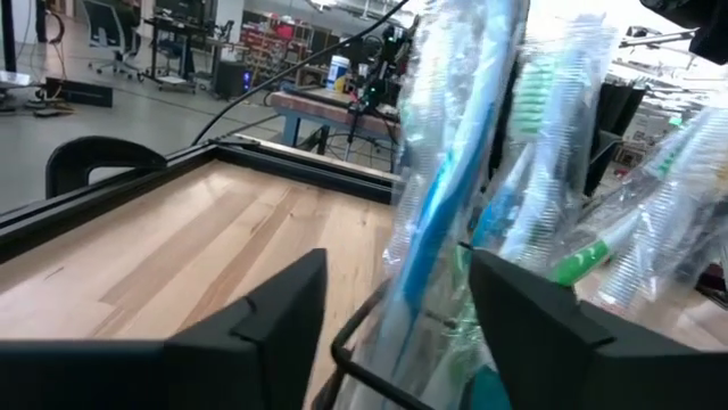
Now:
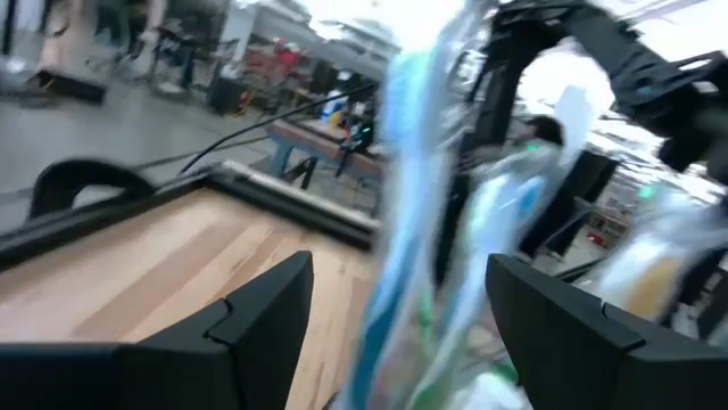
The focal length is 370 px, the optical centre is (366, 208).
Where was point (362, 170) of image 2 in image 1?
[374, 130]
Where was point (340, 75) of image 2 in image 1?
[340, 41]
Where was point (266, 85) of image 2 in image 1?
[267, 64]
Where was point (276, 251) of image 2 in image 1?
[294, 210]
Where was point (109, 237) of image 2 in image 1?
[127, 211]
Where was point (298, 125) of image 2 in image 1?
[303, 95]
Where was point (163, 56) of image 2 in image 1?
[160, 48]
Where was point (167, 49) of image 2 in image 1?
[164, 41]
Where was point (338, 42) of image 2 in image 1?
[333, 8]
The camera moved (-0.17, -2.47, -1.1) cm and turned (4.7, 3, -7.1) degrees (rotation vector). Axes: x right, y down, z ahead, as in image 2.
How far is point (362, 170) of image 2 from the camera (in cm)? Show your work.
In image 1: (374, 130)
Lens distortion: small
With the camera's turn undone = (374, 130) rotated by (-4.7, -3, 7.1) degrees = (362, 162)
Disparity in y = 162 - 170 = -8 px, too small to triangulate
Depth by eye ≈ 149.9 cm
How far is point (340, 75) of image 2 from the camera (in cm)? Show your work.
In image 1: (340, 41)
Lens distortion: small
With the camera's turn undone = (340, 41) rotated by (-4.7, -3, 7.1) degrees = (340, 73)
Disparity in y = 73 - 75 = -2 px, too small to triangulate
Depth by eye ≈ 402.8 cm
